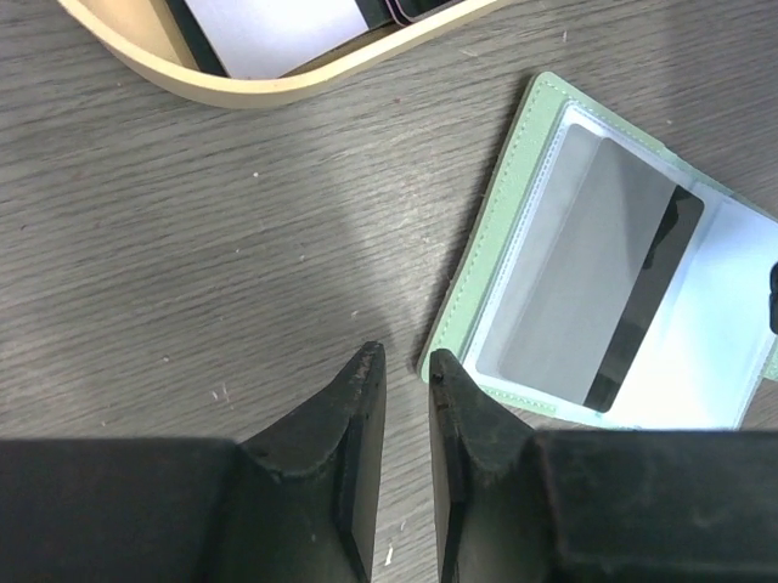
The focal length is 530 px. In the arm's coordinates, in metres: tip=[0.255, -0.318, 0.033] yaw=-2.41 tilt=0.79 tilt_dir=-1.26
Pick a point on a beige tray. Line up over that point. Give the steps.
Beige tray: pixel (135, 24)
Spot straight below the gripper: (383, 343)
Error right in the image: about -0.063 m
Error up in the image: about 0.084 m
Image right, in the arm's axes = (cos(yaw), sin(yaw)) = (cos(-2.41), sin(-2.41)) = (-0.744, -0.668)
Image up, in the arm's axes = (-sin(yaw), cos(yaw)) = (0.668, -0.744)
Move = error right * image right + error up * image up = -0.063 * (-0.744, -0.668) + 0.084 * (0.668, -0.744) = (0.103, -0.020) m
New position = tip + move = (0.255, -0.318) + (0.103, -0.020) = (0.358, -0.338) m
Distance to move = sqrt(0.103^2 + (-0.020)^2) = 0.105 m
Lined up before moving (within 0.02 m)? 0.105 >= 0.02, so no
